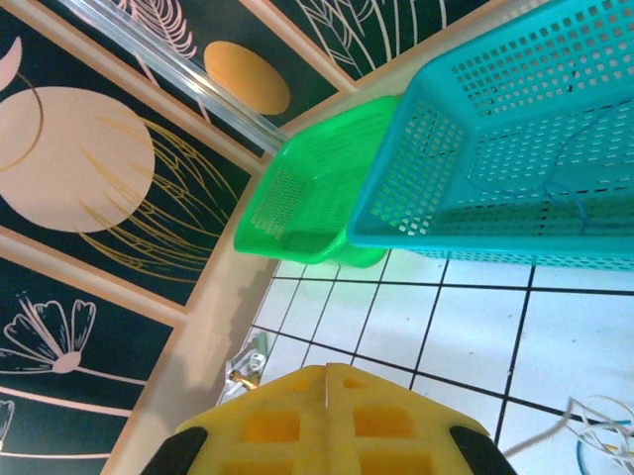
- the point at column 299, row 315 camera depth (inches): 24.9
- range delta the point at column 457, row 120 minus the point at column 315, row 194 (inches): -11.4
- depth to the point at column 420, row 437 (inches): 2.4
